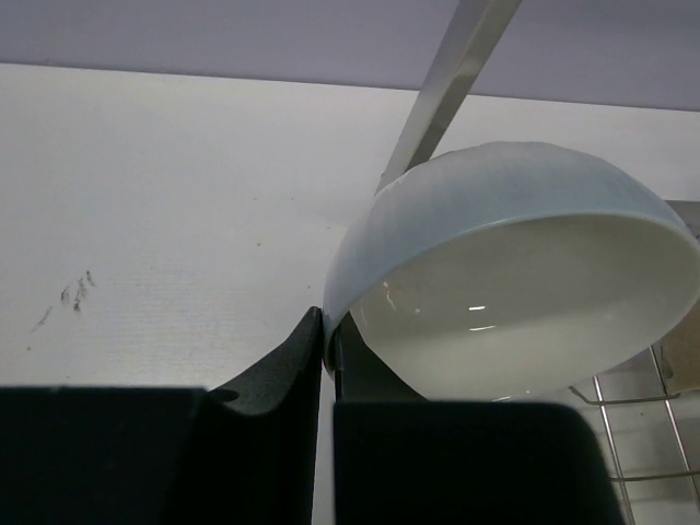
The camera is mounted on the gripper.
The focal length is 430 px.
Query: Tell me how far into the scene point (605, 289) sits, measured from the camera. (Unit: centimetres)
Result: roughly 16.1 cm
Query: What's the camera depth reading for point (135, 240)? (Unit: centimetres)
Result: roughly 27.0 cm
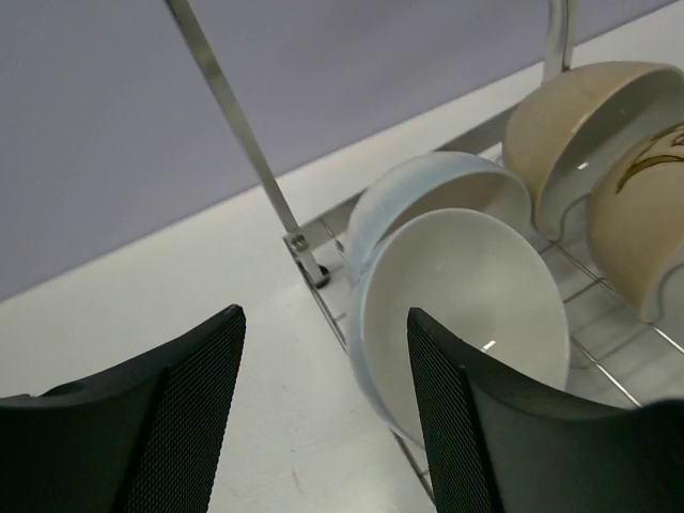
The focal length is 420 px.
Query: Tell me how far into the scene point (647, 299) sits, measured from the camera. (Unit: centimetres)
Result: roughly 20.7 cm
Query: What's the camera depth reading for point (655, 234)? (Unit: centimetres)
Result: roughly 19.3 cm
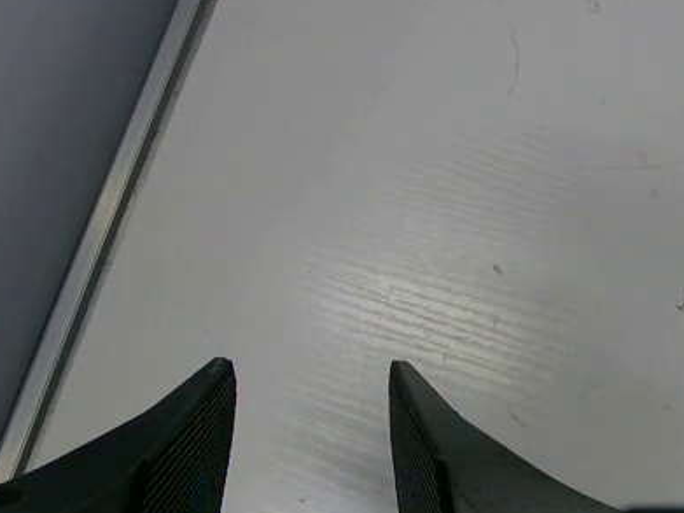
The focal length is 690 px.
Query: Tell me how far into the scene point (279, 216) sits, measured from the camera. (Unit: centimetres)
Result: roughly 28.0 cm
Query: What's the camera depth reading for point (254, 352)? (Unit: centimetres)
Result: roughly 26.9 cm
